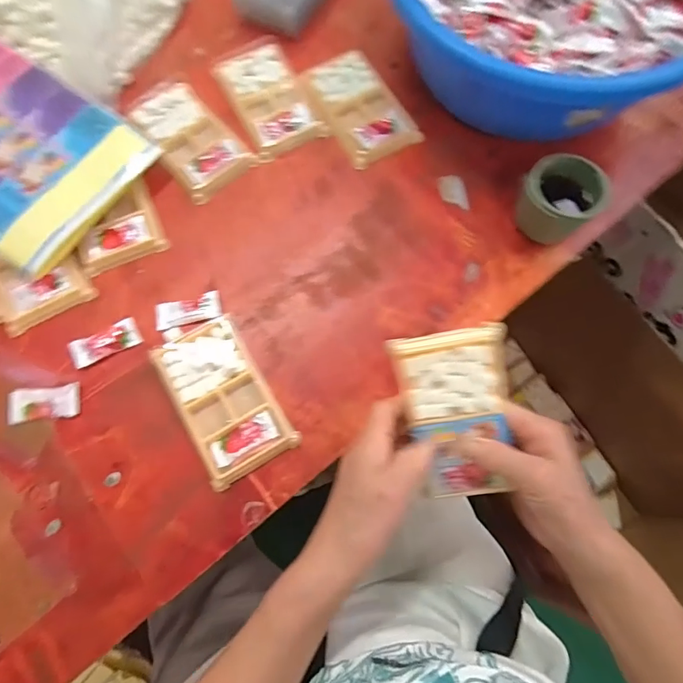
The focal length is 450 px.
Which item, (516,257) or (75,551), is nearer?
(75,551)

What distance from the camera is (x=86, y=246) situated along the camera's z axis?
0.442 meters

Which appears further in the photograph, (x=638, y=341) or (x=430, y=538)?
(x=638, y=341)

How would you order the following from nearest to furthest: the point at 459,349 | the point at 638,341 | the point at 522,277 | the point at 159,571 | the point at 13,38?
the point at 459,349, the point at 159,571, the point at 522,277, the point at 13,38, the point at 638,341

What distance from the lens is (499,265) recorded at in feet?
1.467

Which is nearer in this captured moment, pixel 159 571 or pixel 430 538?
pixel 159 571

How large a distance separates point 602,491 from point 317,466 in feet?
2.817

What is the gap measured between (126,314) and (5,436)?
14.6 centimetres

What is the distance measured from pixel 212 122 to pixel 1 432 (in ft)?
1.214

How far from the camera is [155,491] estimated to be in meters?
0.385

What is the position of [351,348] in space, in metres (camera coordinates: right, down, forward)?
(0.009, 0.006, 0.423)

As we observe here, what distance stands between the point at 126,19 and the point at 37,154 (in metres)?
0.197

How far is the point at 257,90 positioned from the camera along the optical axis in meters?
0.496

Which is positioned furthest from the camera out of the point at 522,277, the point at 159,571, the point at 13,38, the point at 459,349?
the point at 13,38

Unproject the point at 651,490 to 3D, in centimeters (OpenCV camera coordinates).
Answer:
(61.2, 29.4, 89.5)

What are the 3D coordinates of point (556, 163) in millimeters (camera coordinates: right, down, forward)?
(191, -158, 402)

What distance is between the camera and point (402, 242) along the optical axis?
18.00 inches

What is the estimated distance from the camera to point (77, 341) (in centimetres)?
41.8

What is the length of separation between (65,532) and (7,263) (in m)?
0.255

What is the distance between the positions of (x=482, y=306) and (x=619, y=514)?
0.820m

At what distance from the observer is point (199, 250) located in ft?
1.492

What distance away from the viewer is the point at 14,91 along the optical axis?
0.466 m

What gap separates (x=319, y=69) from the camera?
50.5 centimetres
